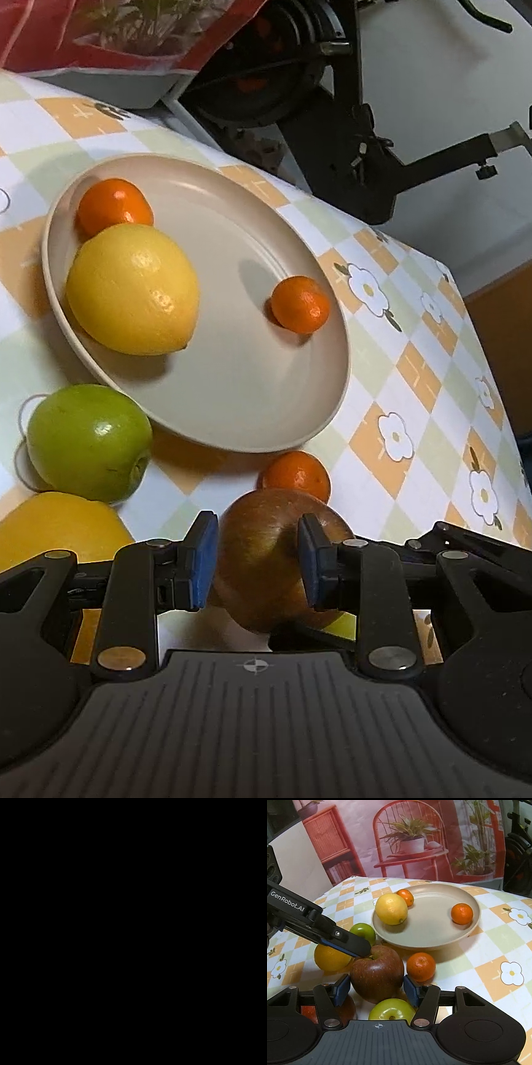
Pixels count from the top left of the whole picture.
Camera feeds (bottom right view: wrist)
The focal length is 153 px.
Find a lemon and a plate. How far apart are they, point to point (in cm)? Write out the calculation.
Lemon: at (391, 909), depth ~ 24.3 cm
Plate: at (425, 932), depth ~ 23.8 cm
Gap across the image ~ 6.6 cm
Depth gap = 24.3 - 23.8 = 0.5 cm
Distance = sqrt(gap across the image**2 + depth gap**2) = sqrt(6.6**2 + 0.5**2) = 6.6 cm
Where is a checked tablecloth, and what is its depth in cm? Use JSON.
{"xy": [506, 943], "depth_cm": 16.8}
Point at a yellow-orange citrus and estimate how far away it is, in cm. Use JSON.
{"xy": [331, 959], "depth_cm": 20.9}
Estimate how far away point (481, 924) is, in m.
0.212
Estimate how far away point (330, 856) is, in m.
0.727
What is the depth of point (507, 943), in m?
0.167
